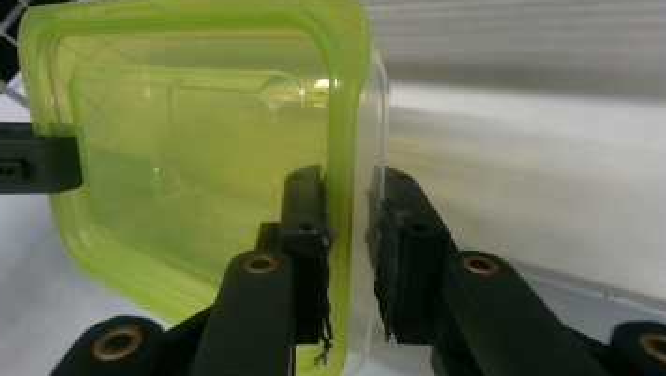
What distance separates the surface at x=457, y=206 from the camera? Depth: 17.3 centimetres.
What distance separates the surface at x=412, y=19 from the camera? Depth: 23.5 centimetres.
What distance separates the surface at x=597, y=245 from the camera? Depth: 14.8 centimetres.
What distance separates the surface at x=345, y=277 from the camera? Depth: 9.4 centimetres.
What distance separates the surface at x=528, y=92 from the camera? Depth: 18.6 centimetres.
What distance separates the surface at x=633, y=141 from the camera? Depth: 16.1 centimetres.
What's the camera depth reading for the surface at x=120, y=38? It's roughly 15.8 centimetres from the lens.
